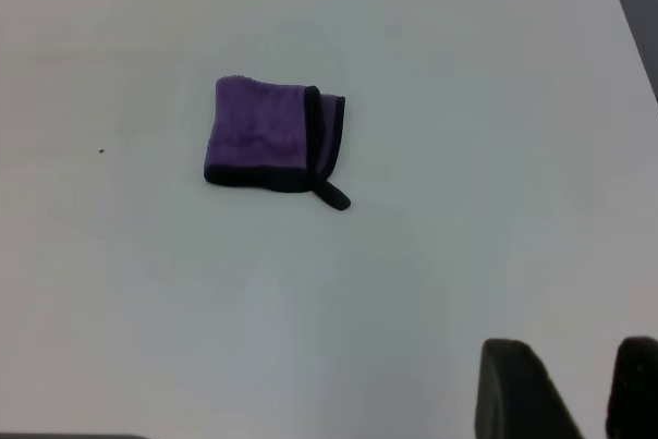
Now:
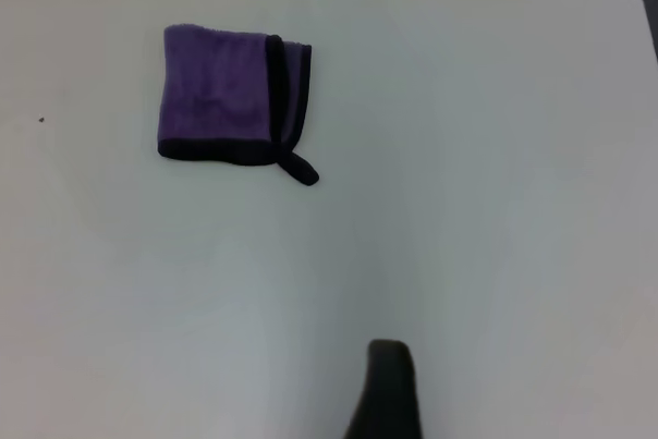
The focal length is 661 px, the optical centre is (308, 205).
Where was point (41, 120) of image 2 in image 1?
[101, 151]
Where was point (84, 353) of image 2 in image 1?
[120, 350]
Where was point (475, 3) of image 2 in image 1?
[491, 72]
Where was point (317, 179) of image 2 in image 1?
[349, 204]
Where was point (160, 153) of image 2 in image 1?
[206, 178]
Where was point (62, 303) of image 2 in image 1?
[104, 303]
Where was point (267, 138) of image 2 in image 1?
[303, 166]
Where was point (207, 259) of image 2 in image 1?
[243, 270]
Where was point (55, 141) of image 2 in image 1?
[112, 167]
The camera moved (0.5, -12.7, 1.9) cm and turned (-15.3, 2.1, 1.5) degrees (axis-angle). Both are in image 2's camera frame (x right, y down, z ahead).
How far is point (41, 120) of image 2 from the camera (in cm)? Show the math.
Match in image 1: (101, 151)
Lens distortion: small
With the camera's turn undone = (101, 151) rotated by (15.3, -2.1, -1.5) degrees = (57, -31)
Parallax in y = -31 - 120 = -151 px
Pixels from centre = -31 - 205 = -236 px
Depth = (focal length * move down - pixels from centre * move ahead) / parallax = (661 * (-12.7) - (-236) * 1.9) / (-151) = (-8394.7 - (-448.4)) / (-151) = -7946.3 / (-151) = 52.6 cm
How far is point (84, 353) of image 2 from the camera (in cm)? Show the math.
Match in image 1: (120, 350)
Lens distortion: small
With the camera's turn undone = (120, 350) rotated by (15.3, -2.1, -1.5) degrees = (100, 177)
Parallax in y = 177 - 353 = -176 px
Pixels from centre = 177 - 205 = -28 px
Depth = (focal length * move down - pixels from centre * move ahead) / parallax = (661 * (-12.7) - (-28) * 1.9) / (-176) = (-8394.7 - (-53.2)) / (-176) = -8341.5 / (-176) = 47.4 cm
